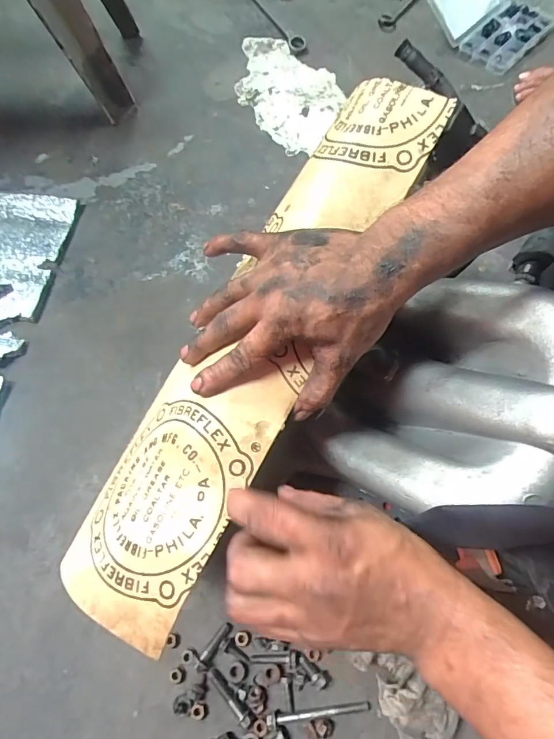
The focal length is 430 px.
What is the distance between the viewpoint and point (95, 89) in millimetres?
731

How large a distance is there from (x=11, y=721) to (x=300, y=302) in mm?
506

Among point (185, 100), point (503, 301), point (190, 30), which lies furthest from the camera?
point (190, 30)

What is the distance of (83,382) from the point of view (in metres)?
0.576

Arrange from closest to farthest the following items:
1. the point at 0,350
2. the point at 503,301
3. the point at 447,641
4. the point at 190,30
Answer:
the point at 447,641 < the point at 503,301 < the point at 0,350 < the point at 190,30

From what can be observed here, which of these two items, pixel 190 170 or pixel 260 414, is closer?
pixel 260 414

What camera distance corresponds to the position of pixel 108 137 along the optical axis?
2.466 ft

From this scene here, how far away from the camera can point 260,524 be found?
0.235 m

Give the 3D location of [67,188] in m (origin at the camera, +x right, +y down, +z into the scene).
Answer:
(-0.341, -0.294, 0.709)

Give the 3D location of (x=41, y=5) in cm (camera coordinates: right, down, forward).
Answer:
(-33.3, -51.5, 62.2)

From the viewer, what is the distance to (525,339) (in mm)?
325

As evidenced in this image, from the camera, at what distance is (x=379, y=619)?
233 millimetres

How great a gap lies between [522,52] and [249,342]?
84.3 centimetres

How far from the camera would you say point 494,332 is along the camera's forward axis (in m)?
0.346

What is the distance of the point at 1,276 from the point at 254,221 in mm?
382

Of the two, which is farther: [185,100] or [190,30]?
[190,30]

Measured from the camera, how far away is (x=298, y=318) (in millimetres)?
276

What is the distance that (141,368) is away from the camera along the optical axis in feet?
1.898

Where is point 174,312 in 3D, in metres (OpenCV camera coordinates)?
(-0.144, -0.080, 0.606)

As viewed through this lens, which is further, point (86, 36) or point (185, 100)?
point (185, 100)

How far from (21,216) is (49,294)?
154 mm

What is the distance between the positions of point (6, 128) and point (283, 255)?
0.753 m

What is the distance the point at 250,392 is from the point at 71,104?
0.774 metres
